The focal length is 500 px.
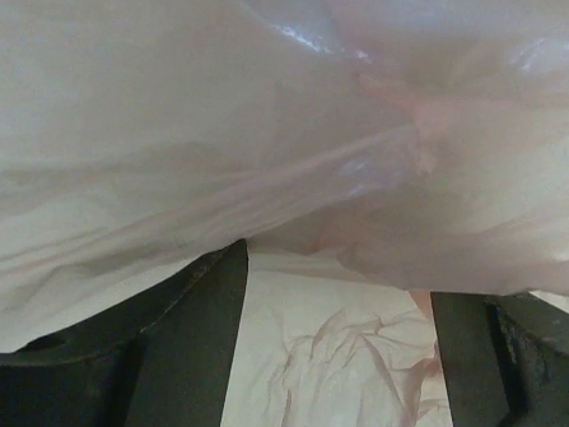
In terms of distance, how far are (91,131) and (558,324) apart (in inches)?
4.18

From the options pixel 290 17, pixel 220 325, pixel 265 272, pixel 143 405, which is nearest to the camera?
pixel 143 405

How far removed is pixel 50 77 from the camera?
0.112 metres

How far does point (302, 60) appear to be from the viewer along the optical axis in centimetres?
10.6

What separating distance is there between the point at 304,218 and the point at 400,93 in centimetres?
4.5

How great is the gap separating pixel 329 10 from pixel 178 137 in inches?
1.82

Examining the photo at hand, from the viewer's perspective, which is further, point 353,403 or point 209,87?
point 353,403

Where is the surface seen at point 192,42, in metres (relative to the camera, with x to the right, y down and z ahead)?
(-0.019, -0.036, 0.106)

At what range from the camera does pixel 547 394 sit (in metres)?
0.065

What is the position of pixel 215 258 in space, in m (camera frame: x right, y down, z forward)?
(-0.017, 0.011, 0.125)

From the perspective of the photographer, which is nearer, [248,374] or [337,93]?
[337,93]

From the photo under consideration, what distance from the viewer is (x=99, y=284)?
0.483 feet

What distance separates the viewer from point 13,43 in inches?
4.28

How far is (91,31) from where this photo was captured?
0.106m

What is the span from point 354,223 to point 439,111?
0.130 feet

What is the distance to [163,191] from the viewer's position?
13.3cm

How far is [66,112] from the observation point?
0.117 meters

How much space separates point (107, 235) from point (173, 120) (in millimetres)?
42

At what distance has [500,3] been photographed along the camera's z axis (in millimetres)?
93

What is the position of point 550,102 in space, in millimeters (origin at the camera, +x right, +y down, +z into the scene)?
(61, -25, 107)

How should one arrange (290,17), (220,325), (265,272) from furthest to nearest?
(265,272)
(220,325)
(290,17)

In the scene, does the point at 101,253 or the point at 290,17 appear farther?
the point at 101,253

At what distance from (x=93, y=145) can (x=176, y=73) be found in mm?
29
